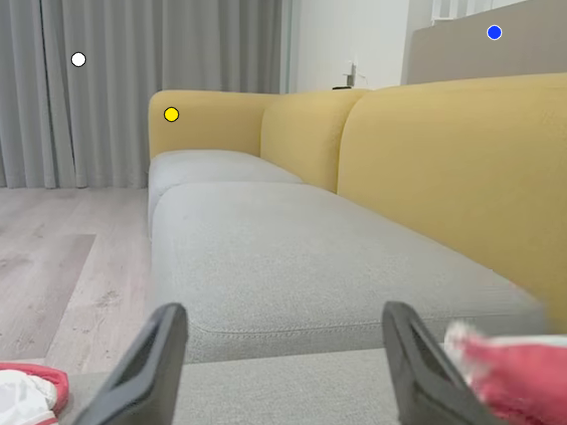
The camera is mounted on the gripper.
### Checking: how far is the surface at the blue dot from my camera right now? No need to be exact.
Roughly 1.5m.

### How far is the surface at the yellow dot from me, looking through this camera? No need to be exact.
Roughly 2.8m.

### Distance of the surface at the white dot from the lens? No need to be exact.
Roughly 3.5m.

